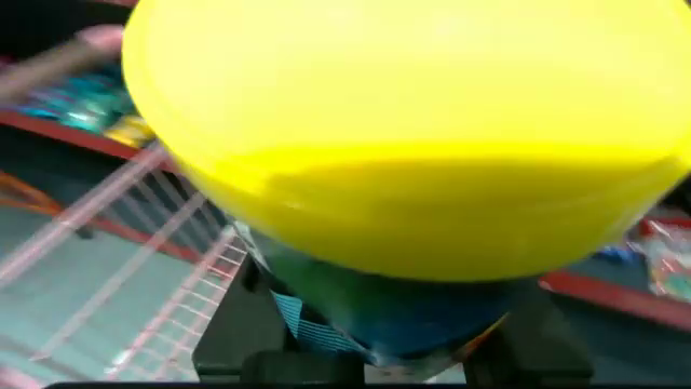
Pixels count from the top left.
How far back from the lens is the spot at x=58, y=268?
1.29 m

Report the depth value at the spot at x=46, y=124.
0.94 m

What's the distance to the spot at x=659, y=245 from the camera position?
0.66 m

